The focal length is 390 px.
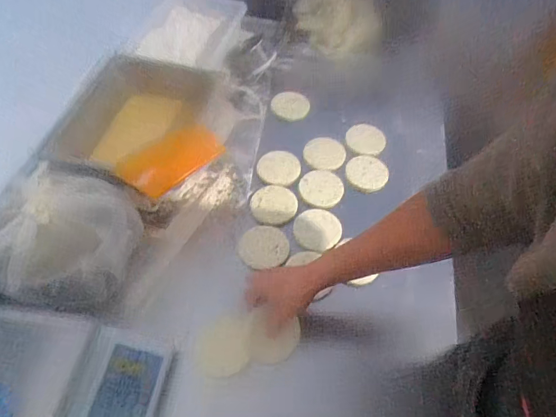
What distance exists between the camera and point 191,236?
799 mm

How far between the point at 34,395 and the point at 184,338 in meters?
0.210

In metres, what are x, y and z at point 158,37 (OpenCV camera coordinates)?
(-0.296, -0.426, 1.008)

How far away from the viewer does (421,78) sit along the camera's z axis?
3.324ft

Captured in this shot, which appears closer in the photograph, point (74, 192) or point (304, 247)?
point (74, 192)

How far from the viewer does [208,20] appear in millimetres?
1043

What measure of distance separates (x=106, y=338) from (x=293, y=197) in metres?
0.431

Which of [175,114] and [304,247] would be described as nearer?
[304,247]

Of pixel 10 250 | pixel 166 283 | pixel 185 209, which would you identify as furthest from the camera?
pixel 185 209

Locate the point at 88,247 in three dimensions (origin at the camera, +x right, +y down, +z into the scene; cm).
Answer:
(-29.4, 6.1, 63.9)

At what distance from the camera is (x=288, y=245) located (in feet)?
2.527

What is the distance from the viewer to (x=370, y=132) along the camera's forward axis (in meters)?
0.953

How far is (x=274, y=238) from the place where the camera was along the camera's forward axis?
30.76 inches

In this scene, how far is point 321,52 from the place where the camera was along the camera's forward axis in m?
1.131

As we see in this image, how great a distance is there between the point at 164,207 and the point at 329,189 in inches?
13.58

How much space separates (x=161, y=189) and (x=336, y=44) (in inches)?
26.67

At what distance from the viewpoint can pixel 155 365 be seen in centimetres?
61.6

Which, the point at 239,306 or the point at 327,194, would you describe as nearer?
the point at 239,306

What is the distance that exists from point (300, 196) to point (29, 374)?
1.755ft

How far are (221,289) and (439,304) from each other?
435 mm

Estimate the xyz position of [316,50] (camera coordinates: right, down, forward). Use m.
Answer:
(0.113, -0.455, 1.124)

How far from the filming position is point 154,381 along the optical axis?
612 millimetres

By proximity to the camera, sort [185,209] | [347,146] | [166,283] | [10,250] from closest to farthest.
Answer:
[10,250], [166,283], [185,209], [347,146]
